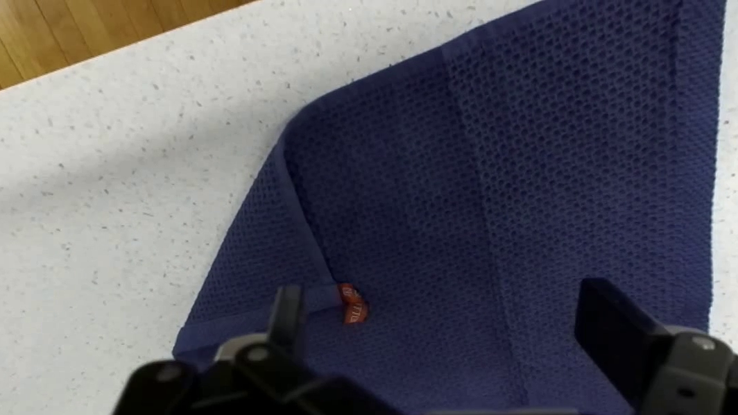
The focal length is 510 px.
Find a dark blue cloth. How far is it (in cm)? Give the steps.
Position in the image: (494, 174)
Opposite edges: (247, 197), (710, 211)
Size in the image = sqrt((710 - 247)^2 + (211 - 197)^2) = 463 px
Physical size ≈ 26.3 cm
Distance from the camera = focal length * physical size / size in the image = 510 * 26.3 / 463 = 29.0 cm
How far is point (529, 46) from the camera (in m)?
0.25
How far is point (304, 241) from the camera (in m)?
0.29
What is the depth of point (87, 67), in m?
0.27
